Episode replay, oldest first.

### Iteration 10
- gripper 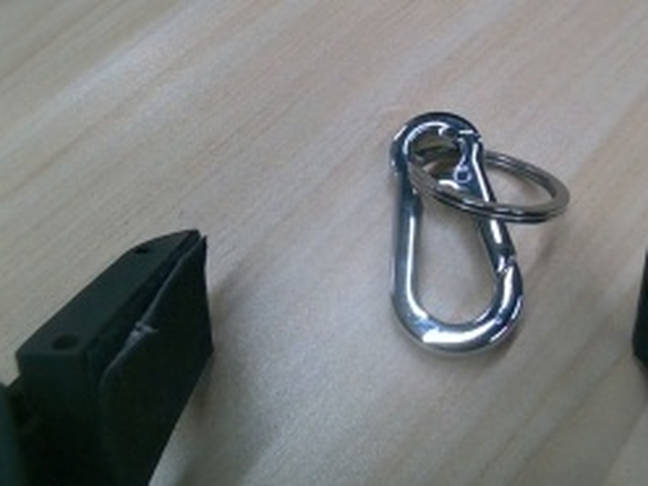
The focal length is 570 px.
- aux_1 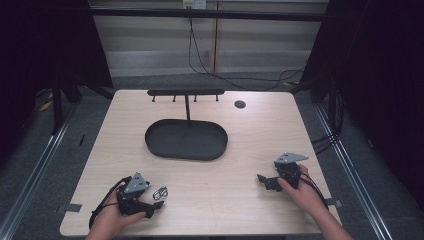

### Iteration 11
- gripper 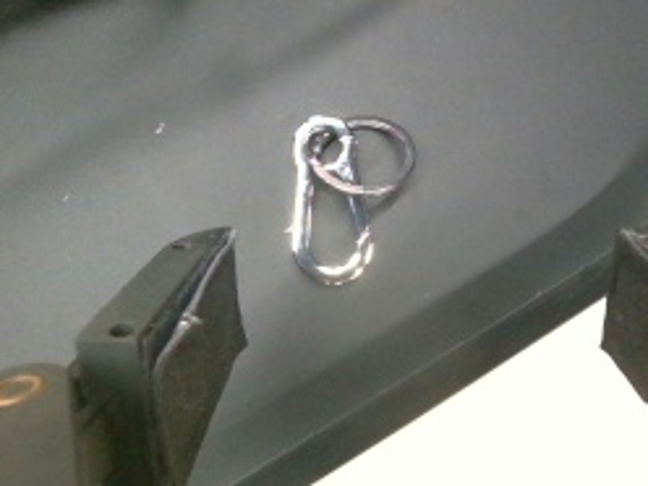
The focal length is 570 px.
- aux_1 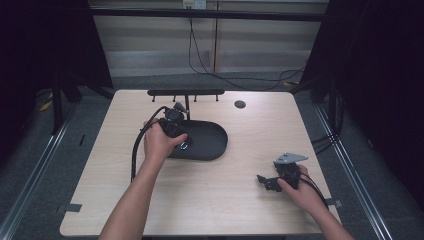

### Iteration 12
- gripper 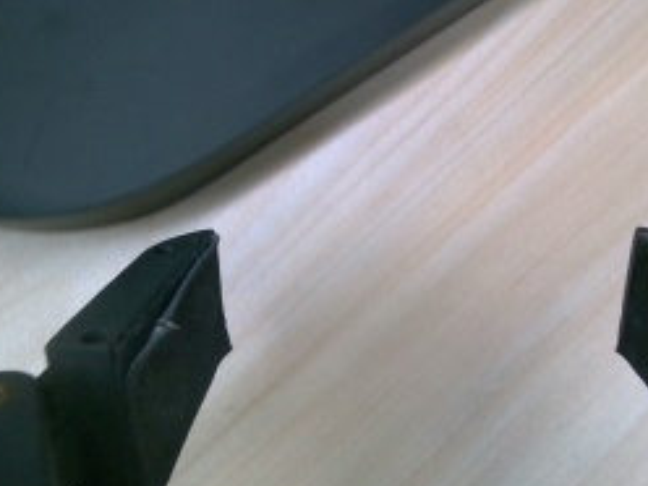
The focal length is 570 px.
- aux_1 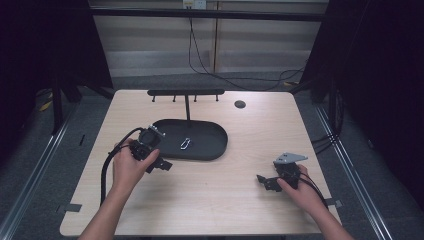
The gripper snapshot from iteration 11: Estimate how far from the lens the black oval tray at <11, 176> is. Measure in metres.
0.170 m.
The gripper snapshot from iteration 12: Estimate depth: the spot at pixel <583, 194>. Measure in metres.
Close to 0.175 m.
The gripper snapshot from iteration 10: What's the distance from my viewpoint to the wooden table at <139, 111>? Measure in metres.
I'd estimate 0.128 m.
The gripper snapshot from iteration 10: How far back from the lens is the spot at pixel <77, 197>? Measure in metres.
I'd estimate 0.120 m.
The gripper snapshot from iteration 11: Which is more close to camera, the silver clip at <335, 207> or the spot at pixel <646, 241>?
The spot at pixel <646, 241>, I think.
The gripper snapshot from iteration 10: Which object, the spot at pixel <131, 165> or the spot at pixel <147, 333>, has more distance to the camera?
The farther one is the spot at pixel <131, 165>.
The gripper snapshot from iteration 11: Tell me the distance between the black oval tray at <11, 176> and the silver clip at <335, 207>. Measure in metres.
Approximately 0.094 m.
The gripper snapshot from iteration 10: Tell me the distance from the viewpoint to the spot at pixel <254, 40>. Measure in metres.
The spot at pixel <254, 40> sits about 0.135 m away.
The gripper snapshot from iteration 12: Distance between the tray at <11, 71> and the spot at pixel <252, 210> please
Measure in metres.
That's roughly 0.080 m.
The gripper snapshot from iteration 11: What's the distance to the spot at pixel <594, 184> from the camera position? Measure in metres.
The camera is 0.176 m from the spot at pixel <594, 184>.
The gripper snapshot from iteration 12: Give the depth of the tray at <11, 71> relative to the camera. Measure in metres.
0.169 m.
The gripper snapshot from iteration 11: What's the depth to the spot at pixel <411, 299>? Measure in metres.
About 0.172 m from the camera.
